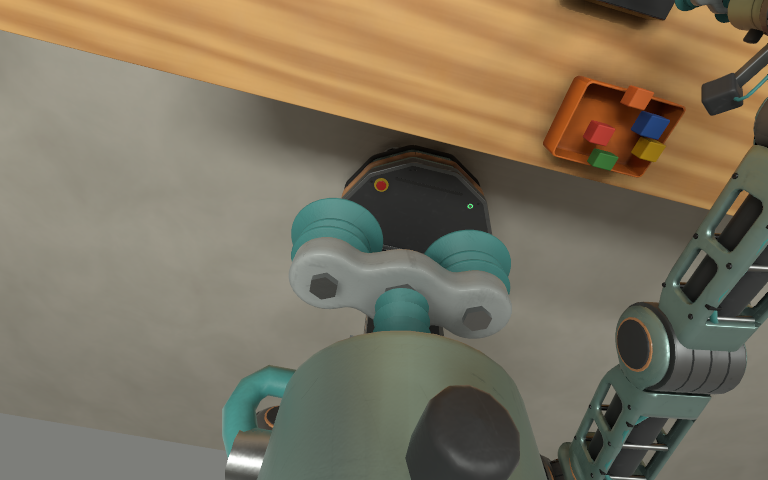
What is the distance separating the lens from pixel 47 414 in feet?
8.216

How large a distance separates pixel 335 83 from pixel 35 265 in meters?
2.074

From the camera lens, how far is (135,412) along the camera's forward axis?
244.2 centimetres

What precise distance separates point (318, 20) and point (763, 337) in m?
2.508

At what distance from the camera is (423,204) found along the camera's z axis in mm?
1238

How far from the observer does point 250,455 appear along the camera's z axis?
0.210 feet

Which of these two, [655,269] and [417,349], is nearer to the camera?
[417,349]

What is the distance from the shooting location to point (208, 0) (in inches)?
20.12

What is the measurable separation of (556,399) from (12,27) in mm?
2581

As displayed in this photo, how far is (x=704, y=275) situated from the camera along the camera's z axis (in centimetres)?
35.8

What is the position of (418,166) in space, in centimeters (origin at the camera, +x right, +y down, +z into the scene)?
(11.0, -23.4, 116.8)

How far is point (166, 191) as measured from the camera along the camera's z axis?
5.063 feet

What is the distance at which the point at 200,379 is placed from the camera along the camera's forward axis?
222.0 centimetres

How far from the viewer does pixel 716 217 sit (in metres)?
0.340

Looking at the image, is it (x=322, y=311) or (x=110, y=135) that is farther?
(x=322, y=311)

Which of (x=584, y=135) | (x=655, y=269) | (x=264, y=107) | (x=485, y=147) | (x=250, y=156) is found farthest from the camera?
(x=655, y=269)

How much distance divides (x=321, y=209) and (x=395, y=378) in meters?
0.075

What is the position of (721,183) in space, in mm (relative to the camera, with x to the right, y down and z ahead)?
(568, -95, 619)

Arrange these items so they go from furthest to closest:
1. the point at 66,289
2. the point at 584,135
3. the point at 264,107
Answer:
the point at 66,289, the point at 264,107, the point at 584,135

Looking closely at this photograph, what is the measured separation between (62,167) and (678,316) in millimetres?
2009

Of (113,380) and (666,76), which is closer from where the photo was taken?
(666,76)

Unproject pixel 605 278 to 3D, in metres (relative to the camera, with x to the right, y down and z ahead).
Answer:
(1.013, 0.176, 1.681)

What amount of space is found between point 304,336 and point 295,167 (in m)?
0.962
